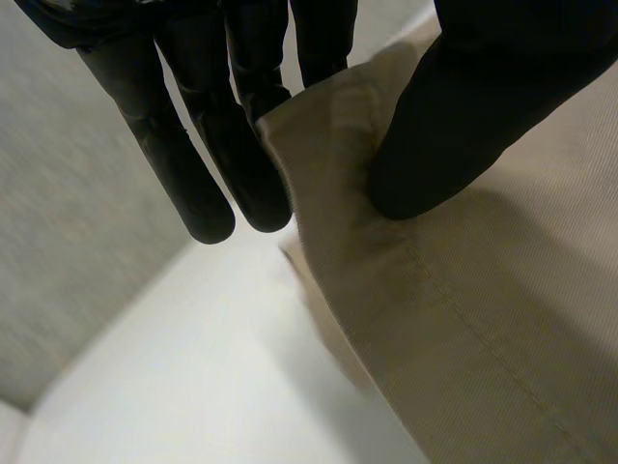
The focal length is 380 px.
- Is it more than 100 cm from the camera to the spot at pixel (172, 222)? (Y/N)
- N
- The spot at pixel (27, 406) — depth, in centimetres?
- About 55.6 cm
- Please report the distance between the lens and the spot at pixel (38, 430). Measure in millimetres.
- About 546 mm
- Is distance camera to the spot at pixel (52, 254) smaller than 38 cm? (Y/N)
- N
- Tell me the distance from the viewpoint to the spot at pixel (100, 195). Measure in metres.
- About 0.576 m
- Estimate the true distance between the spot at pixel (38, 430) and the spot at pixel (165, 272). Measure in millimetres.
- About 284 mm
